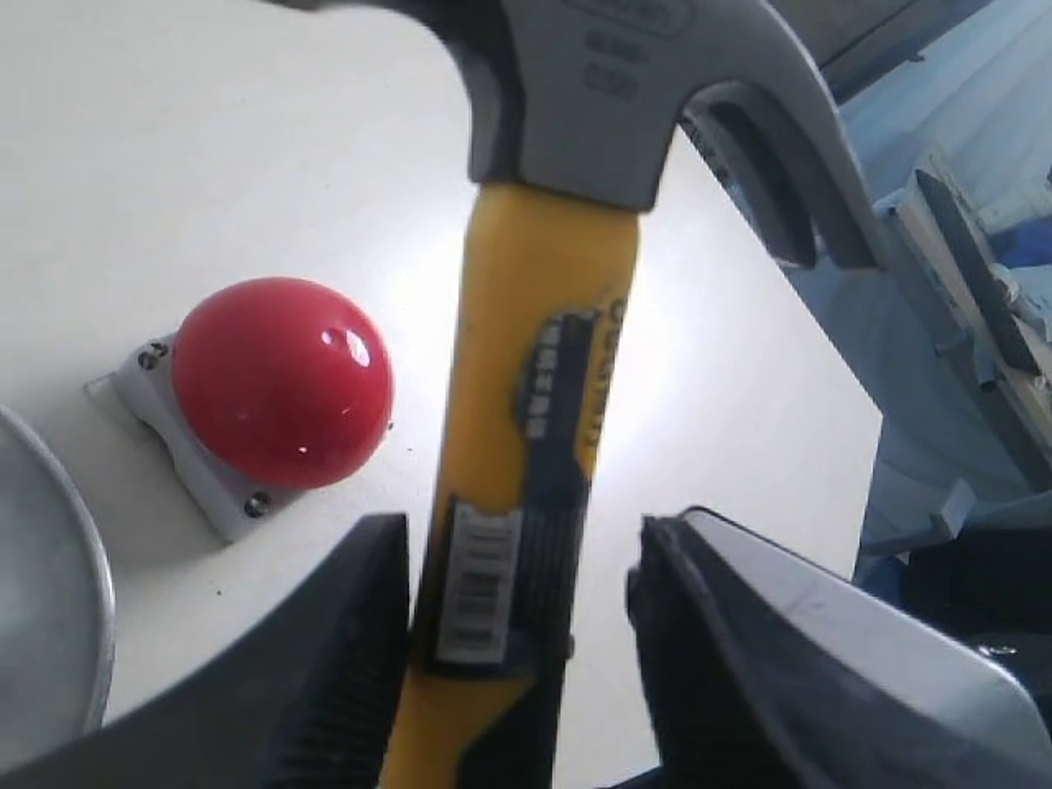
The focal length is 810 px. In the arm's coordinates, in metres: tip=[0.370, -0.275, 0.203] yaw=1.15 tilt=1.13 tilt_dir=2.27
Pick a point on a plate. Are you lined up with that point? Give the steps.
Plate: at (41, 610)
Spot straight below the gripper: (53, 749)
Offset right in the image ~ -0.018 m
Offset up in the image ~ 0.038 m
Image right, in the arm's axes = (cos(yaw), sin(yaw)) = (cos(1.15), sin(1.15)) = (0.408, 0.913)
Image up, in the arm's axes = (-sin(yaw), cos(yaw)) = (-0.913, 0.408)
Move = offset right * image right + offset up * image up = -0.018 * (0.408, 0.913) + 0.038 * (-0.913, 0.408) = (-0.042, -0.001) m
New position = tip + move = (0.370, -0.275) + (-0.042, -0.001) = (0.328, -0.276) m
Distance to move = sqrt((-0.042)**2 + (-0.001)**2) = 0.042 m
Lined up (within 0.02 m)? 0.042 >= 0.02, so no
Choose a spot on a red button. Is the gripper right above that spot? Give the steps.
Red button: at (281, 383)
Spot straight below the gripper: (53, 749)
Offset right in the image ~ 0.023 m
Offset up in the image ~ 0.115 m
Image right, in the arm's axes = (cos(yaw), sin(yaw)) = (cos(1.15), sin(1.15)) = (0.408, 0.913)
Image up, in the arm's axes = (-sin(yaw), cos(yaw)) = (-0.913, 0.408)
Move = offset right * image right + offset up * image up = 0.023 * (0.408, 0.913) + 0.115 * (-0.913, 0.408) = (-0.096, 0.068) m
New position = tip + move = (0.370, -0.275) + (-0.096, 0.068) = (0.274, -0.207) m
Distance to move = sqrt((-0.096)**2 + 0.068**2) = 0.118 m
Lined up (within 0.02 m)? 0.118 >= 0.02, so no
